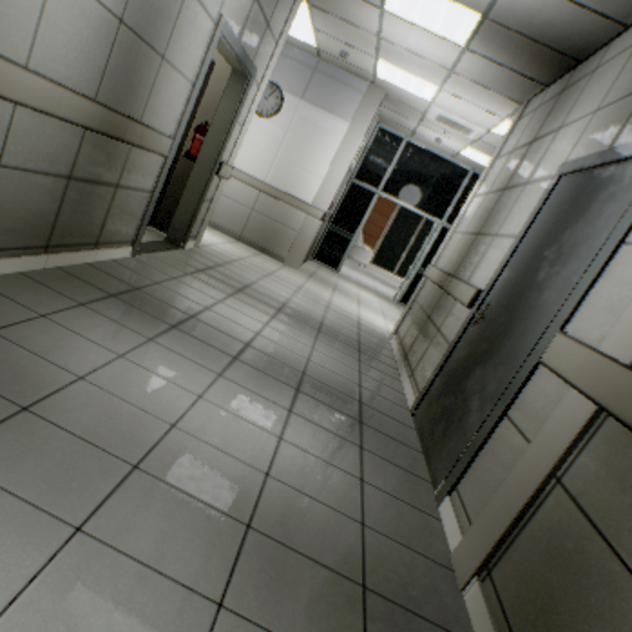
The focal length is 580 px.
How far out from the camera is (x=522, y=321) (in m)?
3.74

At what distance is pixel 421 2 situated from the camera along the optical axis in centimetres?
643

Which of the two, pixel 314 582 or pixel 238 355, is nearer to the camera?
pixel 314 582

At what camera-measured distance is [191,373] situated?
3.39 meters

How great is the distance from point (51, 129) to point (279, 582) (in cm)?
286

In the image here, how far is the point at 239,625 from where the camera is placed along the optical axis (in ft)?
5.29

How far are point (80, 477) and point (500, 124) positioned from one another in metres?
8.91

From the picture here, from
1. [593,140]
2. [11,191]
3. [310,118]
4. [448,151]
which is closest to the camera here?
[11,191]

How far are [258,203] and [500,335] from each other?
25.3 ft

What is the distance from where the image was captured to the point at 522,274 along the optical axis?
426cm

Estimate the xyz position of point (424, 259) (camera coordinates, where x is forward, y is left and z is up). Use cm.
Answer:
(1427, -239, 118)

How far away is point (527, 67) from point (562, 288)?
422cm

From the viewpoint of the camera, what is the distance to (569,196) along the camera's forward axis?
13.9 ft

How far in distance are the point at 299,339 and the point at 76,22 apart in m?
3.27

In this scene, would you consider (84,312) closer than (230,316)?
Yes

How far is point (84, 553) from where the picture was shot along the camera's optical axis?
1564mm

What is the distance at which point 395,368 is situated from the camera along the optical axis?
665 centimetres

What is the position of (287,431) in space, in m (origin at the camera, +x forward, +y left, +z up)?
(3.27, 0.18, -0.68)

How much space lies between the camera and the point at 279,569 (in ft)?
6.51

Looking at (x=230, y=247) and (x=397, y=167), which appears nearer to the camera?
(x=230, y=247)

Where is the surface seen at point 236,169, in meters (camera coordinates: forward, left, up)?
(10.89, 1.53, 2.58)

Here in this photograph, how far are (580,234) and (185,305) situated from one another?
287 centimetres

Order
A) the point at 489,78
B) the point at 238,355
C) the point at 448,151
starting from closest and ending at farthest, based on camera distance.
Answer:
the point at 238,355
the point at 489,78
the point at 448,151
